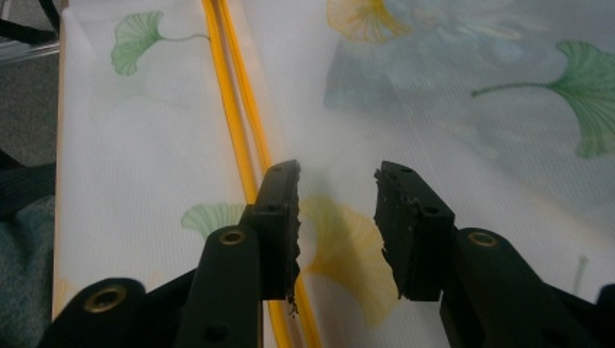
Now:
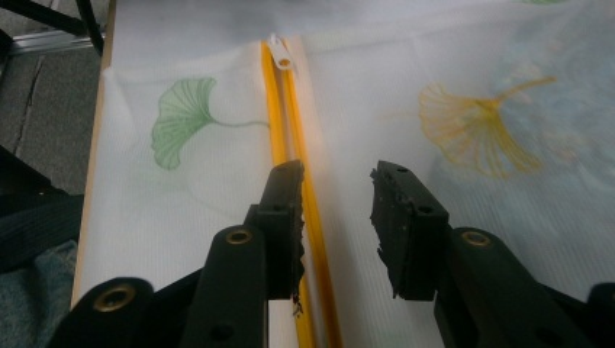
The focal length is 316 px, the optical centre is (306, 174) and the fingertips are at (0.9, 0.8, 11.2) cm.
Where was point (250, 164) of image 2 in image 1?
[196, 66]
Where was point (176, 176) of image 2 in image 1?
[135, 80]
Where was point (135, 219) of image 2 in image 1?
[103, 117]
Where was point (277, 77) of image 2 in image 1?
[213, 3]
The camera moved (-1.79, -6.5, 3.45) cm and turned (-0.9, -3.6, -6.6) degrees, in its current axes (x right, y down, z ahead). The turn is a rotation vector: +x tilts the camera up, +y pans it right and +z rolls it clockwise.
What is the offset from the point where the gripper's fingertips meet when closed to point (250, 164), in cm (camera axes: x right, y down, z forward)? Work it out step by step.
Same point in image 1: (196, 66)
Lens distortion: small
With the camera's turn undone = (196, 66) rotated by (0.9, 3.6, 6.6) degrees = (230, 52)
Disparity in y = 52 - 164 = -112 px
Pixels from centre = 52 - 174 = -122 px
Depth = (focal length * move down - pixels from centre * move ahead) / disparity = (316 * (-6.5) - (-122) * 3.45) / (-112) = (-2054 - (-420.9)) / (-112) = -1633.1 / (-112) = 14.6 cm
Right of the camera = (x - centre x) * depth / focal length = (250 - 306) * 14.6 / 316 = -2.6 cm
Down from the camera = (y - centre y) * depth / focal length = (164 - 174) * 14.6 / 316 = -0.5 cm
From the fingertips = (right, down, depth) - fingertips = (-2.6, -0.5, 14.6) - (0.9, 0.8, 11.2) = (-3.5, -1.3, 3.4) cm
If I closed now, would that point be between the fingertips? no
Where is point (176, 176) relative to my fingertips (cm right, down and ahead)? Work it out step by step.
Same point in image 1: (135, 80)
Lens distortion: small
With the camera's turn undone = (135, 80) rotated by (0.9, 3.6, 6.6) degrees = (171, 60)
Disparity in y = 60 - 176 = -116 px
Pixels from centre = 60 - 174 = -114 px
Depth = (focal length * move down - pixels from centre * move ahead) / disparity = (316 * (-6.5) - (-114) * 3.45) / (-116) = (-2054 - (-393.3)) / (-116) = -1660.7 / (-116) = 14.3 cm
Right of the camera = (x - centre x) * depth / focal length = (176 - 306) * 14.3 / 316 = -5.9 cm
Down from the camera = (y - centre y) * depth / focal length = (176 - 174) * 14.3 / 316 = 0.1 cm
From the fingertips = (right, down, depth) - fingertips = (-5.9, 0.1, 14.3) - (0.9, 0.8, 11.2) = (-6.8, -0.7, 3.1) cm
If I closed now, would that point be between the fingertips? no
